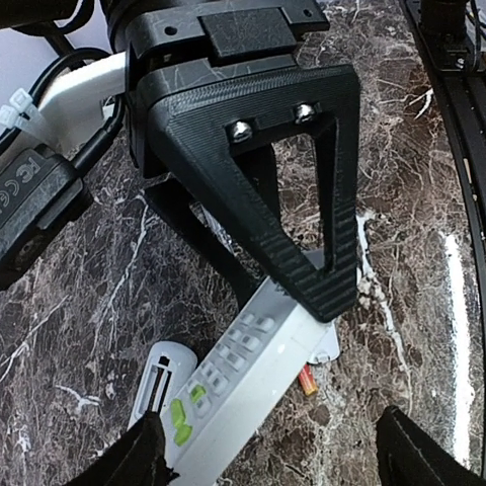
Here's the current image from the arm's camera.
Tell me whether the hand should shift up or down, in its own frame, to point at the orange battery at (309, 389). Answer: Down.
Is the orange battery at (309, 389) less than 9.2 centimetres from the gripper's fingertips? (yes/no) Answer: No.
